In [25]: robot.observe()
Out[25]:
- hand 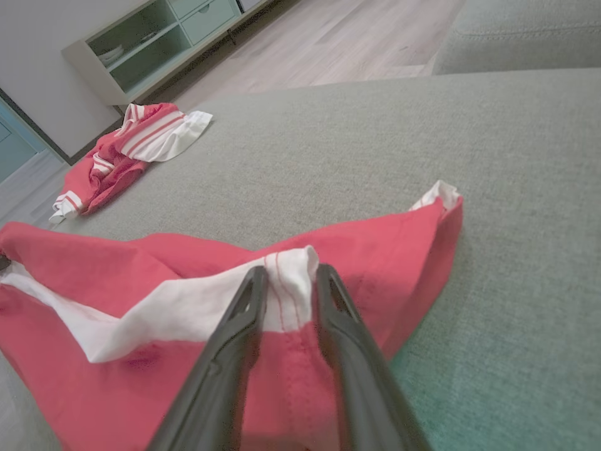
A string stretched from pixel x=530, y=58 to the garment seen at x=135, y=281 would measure 498 millimeters.
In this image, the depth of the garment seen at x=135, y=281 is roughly 176 millimeters.
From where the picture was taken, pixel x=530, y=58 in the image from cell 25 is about 394 millimeters away.
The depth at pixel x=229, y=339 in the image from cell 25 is 71 millimeters.
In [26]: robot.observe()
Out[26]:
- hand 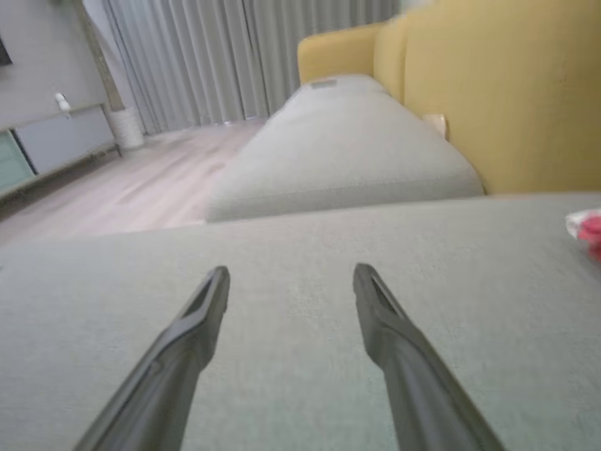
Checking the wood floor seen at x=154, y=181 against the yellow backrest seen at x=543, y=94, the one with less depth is the yellow backrest.
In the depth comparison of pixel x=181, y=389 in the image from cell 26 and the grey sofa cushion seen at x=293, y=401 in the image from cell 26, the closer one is pixel x=181, y=389 in the image from cell 26.
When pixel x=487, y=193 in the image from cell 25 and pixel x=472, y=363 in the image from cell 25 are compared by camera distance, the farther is pixel x=487, y=193 in the image from cell 25.
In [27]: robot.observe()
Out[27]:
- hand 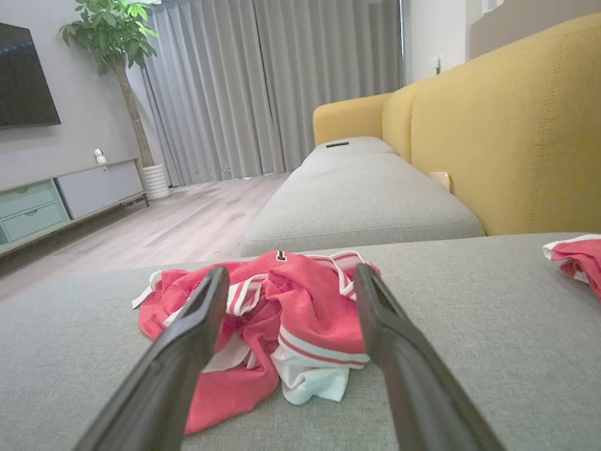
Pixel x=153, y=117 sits 4052 millimeters from the camera.
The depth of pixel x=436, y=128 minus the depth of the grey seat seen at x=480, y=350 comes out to 892 millimeters.
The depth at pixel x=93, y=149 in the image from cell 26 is 2631 millimeters.
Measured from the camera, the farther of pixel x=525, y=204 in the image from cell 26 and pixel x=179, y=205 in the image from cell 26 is pixel x=179, y=205 in the image from cell 26.
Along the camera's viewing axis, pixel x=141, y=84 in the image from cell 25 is 1882 millimeters out.
